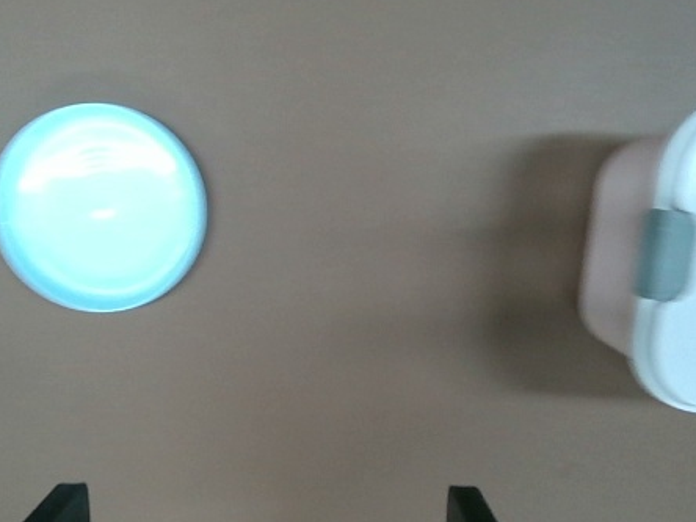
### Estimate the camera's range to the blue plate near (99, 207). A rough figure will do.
Around 540 millimetres

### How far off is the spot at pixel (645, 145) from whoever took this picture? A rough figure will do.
Around 526 millimetres

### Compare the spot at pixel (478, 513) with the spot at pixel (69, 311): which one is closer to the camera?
The spot at pixel (478, 513)

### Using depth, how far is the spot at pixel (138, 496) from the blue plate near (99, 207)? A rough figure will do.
Around 289 millimetres

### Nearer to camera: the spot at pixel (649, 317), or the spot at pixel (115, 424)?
The spot at pixel (649, 317)

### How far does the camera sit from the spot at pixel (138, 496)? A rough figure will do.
Around 585 millimetres

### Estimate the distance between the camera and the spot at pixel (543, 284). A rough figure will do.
Around 609 millimetres

